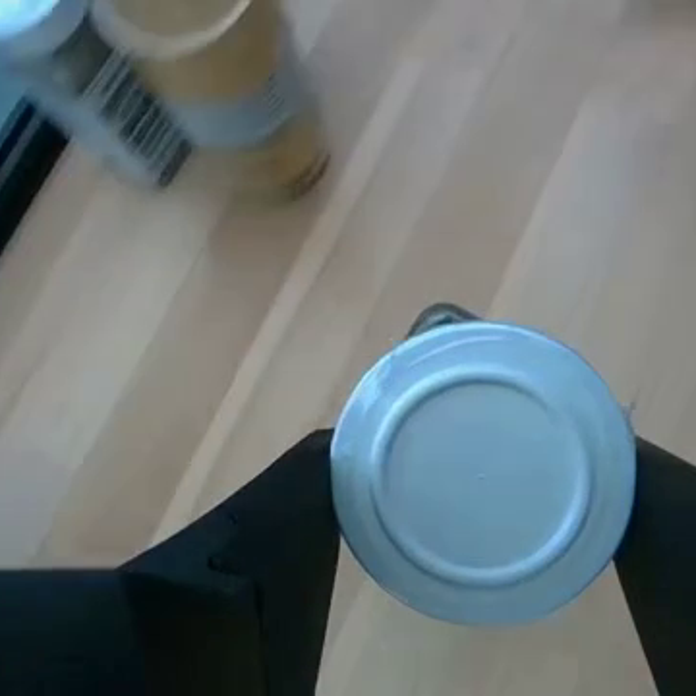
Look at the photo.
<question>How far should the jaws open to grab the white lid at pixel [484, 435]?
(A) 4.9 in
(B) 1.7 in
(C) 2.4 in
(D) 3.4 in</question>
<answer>B</answer>
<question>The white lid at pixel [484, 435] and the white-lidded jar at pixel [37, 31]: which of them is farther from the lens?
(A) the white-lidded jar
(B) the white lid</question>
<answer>A</answer>
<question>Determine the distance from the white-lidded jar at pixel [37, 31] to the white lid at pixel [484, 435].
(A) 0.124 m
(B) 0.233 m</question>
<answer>B</answer>
